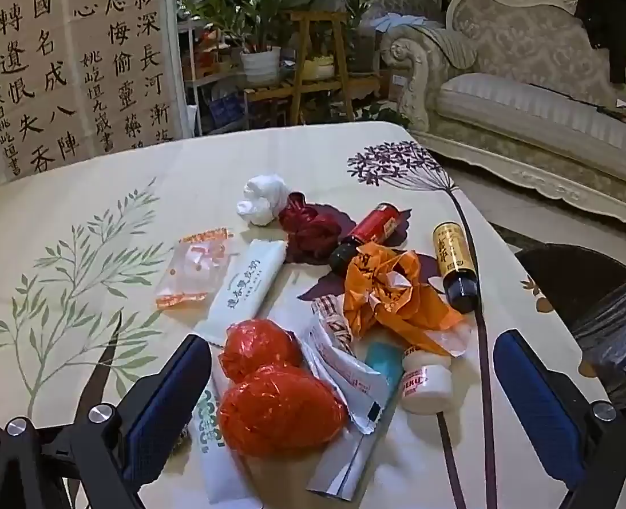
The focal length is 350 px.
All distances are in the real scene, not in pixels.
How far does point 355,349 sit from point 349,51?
1320 millimetres

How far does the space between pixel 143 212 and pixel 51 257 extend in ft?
0.363

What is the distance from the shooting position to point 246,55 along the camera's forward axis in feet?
3.650

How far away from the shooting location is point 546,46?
140.9 cm

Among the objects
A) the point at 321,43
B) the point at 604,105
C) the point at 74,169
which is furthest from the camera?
the point at 604,105

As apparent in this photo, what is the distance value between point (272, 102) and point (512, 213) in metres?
1.151

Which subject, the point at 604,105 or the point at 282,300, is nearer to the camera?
the point at 282,300

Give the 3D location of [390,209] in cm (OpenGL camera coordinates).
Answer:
(6.0, 3.5, -26.7)

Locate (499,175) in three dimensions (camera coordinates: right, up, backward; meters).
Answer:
(0.874, 0.372, -1.462)

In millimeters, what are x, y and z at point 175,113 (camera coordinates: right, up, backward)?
(-462, 456, -1030)

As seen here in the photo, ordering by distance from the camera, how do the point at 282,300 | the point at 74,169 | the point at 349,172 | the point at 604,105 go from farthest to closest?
the point at 604,105
the point at 74,169
the point at 349,172
the point at 282,300

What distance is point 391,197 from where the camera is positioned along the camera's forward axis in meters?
0.319

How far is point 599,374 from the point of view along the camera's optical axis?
281 mm

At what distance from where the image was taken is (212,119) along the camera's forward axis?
4.601 feet

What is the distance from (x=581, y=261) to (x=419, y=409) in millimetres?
359

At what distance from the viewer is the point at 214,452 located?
0.150m

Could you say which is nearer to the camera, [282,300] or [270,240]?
[282,300]

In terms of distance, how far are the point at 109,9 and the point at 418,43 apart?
130.8cm

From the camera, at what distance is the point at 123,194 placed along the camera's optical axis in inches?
14.06

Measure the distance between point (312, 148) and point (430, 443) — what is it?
0.350m

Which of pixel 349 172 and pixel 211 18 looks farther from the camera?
pixel 211 18

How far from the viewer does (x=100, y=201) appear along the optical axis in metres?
0.350

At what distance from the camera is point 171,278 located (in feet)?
0.763
